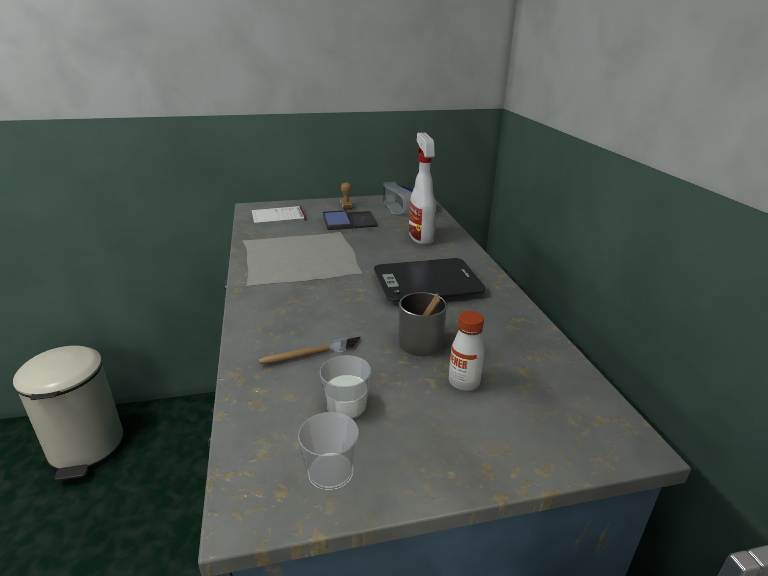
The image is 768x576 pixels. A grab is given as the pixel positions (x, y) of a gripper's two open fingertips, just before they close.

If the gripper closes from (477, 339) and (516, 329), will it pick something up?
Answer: No

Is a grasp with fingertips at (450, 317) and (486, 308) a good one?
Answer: No

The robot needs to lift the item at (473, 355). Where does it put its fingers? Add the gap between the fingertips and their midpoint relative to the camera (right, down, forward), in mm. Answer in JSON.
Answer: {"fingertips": [[450, 333], [488, 338]], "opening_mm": 58, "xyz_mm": [133, 74, 781]}

